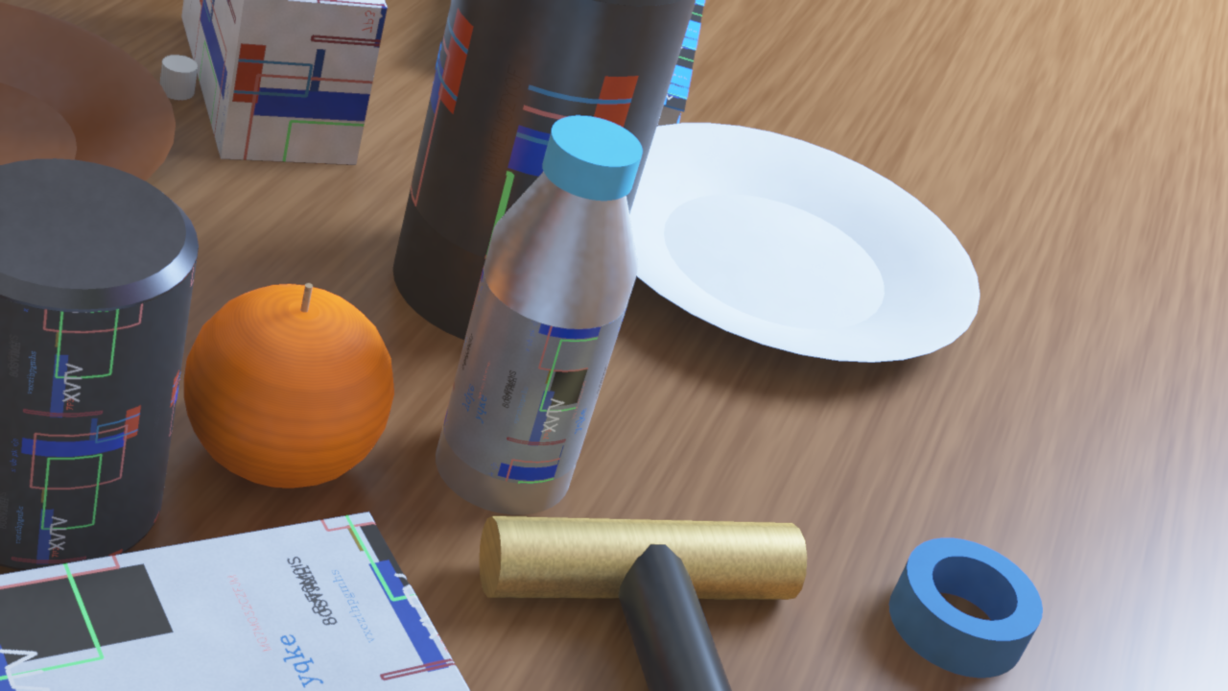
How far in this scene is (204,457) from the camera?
612mm

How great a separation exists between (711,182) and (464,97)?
21.3cm

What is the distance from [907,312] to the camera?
78.8cm

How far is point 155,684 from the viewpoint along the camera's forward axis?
0.457 m

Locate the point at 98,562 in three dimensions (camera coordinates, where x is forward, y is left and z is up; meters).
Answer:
(0.485, 0.141, -0.059)

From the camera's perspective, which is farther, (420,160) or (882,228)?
(882,228)

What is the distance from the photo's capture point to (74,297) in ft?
1.607

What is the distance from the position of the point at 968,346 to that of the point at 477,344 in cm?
28.4

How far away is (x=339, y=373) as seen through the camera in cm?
57.6

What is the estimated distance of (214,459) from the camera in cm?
59.4

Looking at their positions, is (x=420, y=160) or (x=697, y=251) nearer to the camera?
(x=420, y=160)

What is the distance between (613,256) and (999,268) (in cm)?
34.0

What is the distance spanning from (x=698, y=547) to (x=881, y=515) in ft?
0.359

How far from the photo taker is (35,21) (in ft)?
2.548

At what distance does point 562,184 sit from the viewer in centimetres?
56.3

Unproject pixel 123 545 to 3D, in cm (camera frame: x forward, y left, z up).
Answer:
(55.9, 15.5, -6.3)

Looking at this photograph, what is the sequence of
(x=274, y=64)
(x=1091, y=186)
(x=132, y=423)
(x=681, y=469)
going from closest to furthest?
(x=132, y=423) < (x=681, y=469) < (x=274, y=64) < (x=1091, y=186)
